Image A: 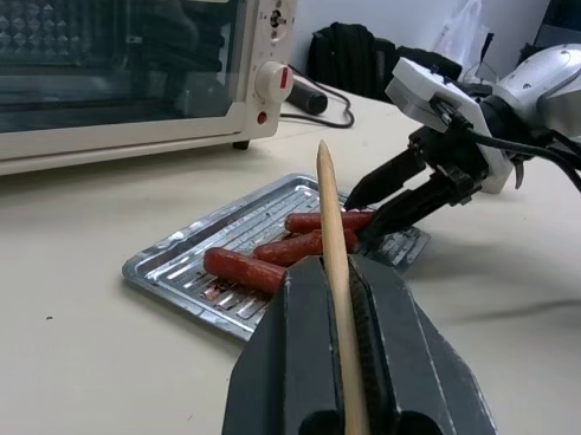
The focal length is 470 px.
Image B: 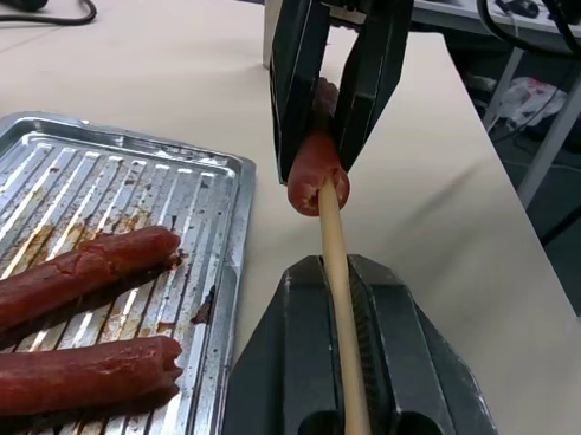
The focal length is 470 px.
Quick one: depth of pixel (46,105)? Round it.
0.32 m
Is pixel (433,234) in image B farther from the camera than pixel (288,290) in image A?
Yes
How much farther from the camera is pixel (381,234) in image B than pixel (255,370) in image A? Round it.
0.18 m
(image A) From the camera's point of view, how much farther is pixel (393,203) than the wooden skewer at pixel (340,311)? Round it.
0.27 m
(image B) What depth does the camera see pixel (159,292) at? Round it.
0.19 m
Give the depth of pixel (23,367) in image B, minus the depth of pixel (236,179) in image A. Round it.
-0.30 m
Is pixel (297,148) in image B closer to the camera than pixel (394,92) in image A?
Yes
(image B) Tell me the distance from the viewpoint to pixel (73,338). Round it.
0.17 m
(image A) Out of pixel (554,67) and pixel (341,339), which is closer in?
Pixel (341,339)
